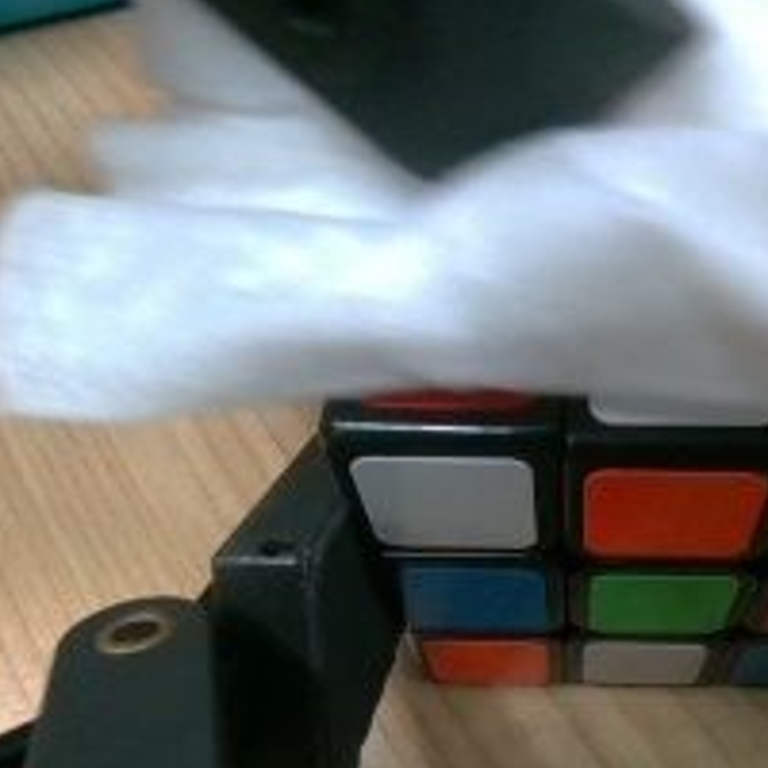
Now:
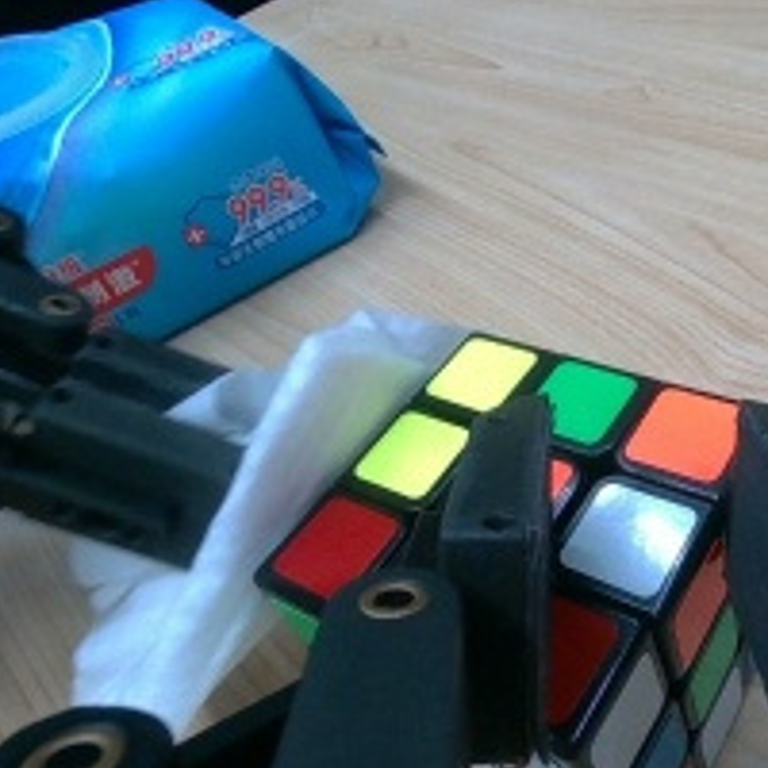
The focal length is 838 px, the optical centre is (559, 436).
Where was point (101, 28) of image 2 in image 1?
out of view
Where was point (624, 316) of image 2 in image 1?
out of view
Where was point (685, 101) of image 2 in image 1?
out of view
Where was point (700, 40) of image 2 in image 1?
out of view
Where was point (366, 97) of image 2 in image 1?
out of view
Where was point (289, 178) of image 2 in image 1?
out of view
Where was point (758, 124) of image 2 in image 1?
out of view
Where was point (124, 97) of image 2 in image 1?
out of view
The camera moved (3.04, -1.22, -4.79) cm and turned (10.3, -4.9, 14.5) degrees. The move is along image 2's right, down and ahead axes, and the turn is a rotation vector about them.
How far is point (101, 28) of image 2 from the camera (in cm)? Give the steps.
Same point in image 1: out of view, so can't triangulate
Depth ≈ 27.6 cm
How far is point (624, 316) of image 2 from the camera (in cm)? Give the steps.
Same point in image 1: out of view, so can't triangulate
Depth ≈ 22.8 cm
